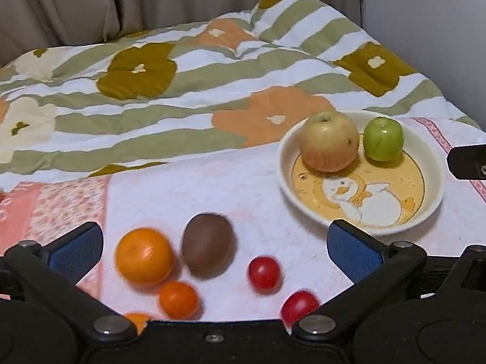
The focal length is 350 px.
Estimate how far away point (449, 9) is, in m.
0.853
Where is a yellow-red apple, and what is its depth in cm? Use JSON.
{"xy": [330, 141], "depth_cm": 36.8}
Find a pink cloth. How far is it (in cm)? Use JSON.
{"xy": [174, 190], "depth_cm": 42.0}
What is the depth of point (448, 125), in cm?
43.3
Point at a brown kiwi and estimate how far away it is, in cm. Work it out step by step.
Location: (209, 245)
Endpoints: (181, 246), (236, 246)
Span in the image = 236 - 181 = 55 px
Physical span ≈ 5.4 cm
Distance = focal length × physical span / span in the image = 350 × 5.4 / 55 = 34.4 cm
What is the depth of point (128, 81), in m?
1.003
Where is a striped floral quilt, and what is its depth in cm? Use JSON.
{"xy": [136, 97], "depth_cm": 96.3}
